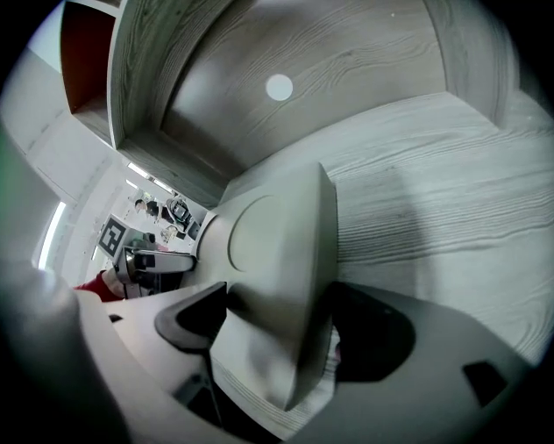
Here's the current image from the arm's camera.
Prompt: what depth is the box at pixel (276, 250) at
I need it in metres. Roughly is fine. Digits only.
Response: 0.10

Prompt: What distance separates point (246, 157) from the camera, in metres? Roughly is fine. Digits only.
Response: 0.34

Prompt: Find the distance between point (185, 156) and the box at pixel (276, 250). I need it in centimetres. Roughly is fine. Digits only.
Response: 41

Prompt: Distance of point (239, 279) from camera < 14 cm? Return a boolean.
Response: true

